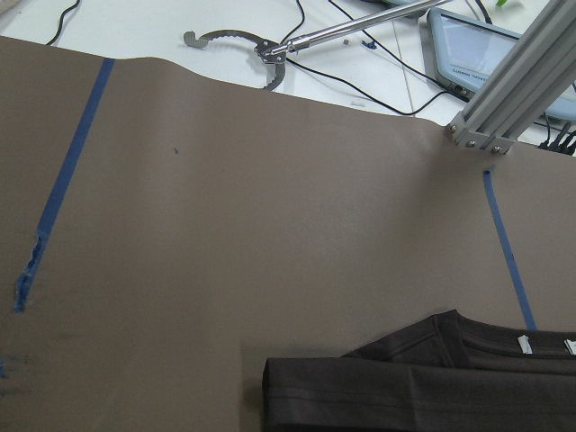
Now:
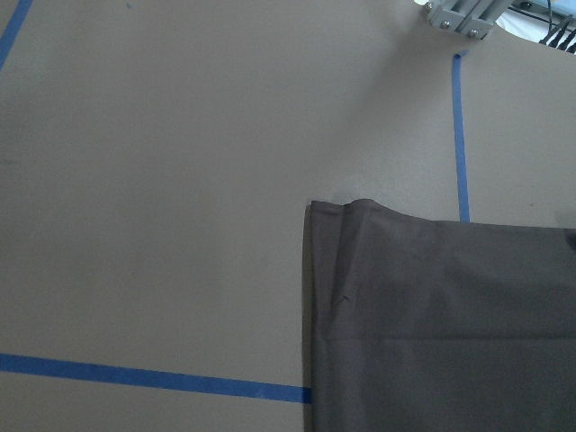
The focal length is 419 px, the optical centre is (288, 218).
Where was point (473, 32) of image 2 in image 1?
[497, 149]
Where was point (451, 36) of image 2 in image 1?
[476, 153]
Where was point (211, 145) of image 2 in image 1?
[274, 290]
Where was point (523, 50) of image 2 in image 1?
[542, 160]
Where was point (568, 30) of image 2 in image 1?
[567, 132]
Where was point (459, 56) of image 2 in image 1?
[488, 171]
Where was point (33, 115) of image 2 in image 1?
[90, 278]
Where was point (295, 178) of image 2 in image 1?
[364, 317]
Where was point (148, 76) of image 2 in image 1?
[202, 222]
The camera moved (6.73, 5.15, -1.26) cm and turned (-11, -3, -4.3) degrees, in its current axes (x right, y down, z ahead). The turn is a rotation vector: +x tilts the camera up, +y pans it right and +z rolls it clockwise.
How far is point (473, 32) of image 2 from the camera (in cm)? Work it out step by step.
Match in image 1: (497, 149)
Lens distortion: small
Corrected for the turn = (497, 149) rotated by (11, 3, 4.3) degrees = (545, 78)
Shift in x = 545 - 473 = 72 px
Pixels from centre = 545 - 288 = 257 px
Depth = (focal length * move right - pixels from centre * move ahead) / shift = (419 * 6.73 - 257 * (-1.26)) / 72 = (2819.87 - (-323.82)) / 72 = 3143.69 / 72 = 43.7 cm
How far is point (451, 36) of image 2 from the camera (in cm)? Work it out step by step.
Match in image 1: (476, 153)
Lens distortion: small
Corrected for the turn = (476, 153) rotated by (11, 3, 4.3) degrees = (521, 81)
Shift in x = 521 - 451 = 70 px
Pixels from centre = 521 - 288 = 233 px
Depth = (focal length * move right - pixels from centre * move ahead) / shift = (419 * 6.73 - 233 * (-1.26)) / 70 = (2819.87 - (-293.58)) / 70 = 3113.45 / 70 = 44.5 cm
